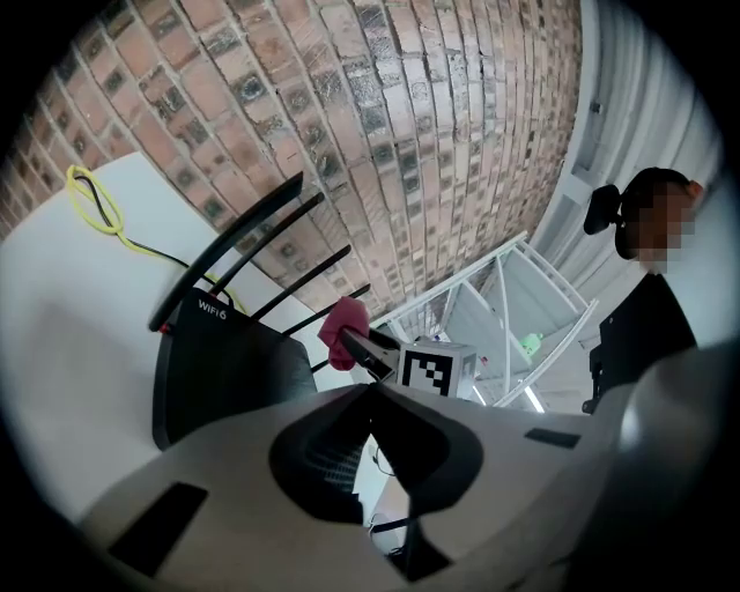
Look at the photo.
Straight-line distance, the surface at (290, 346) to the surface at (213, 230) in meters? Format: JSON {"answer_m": 0.295}
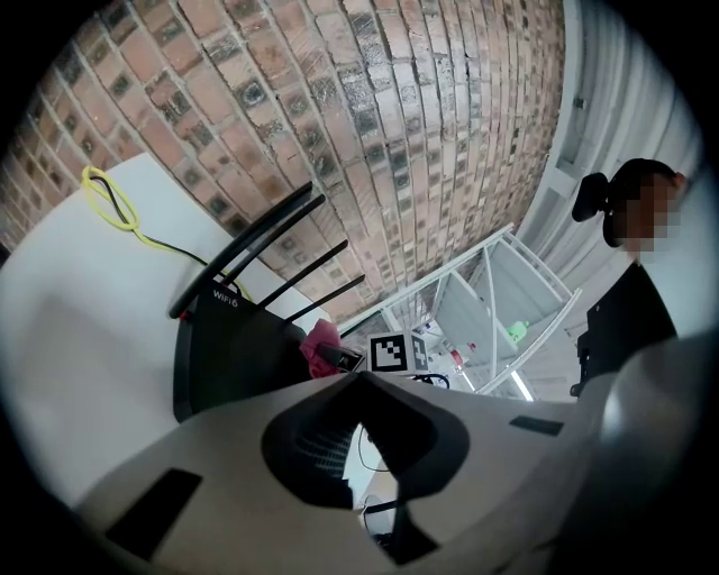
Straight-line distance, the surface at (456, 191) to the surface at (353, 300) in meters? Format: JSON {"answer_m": 0.645}
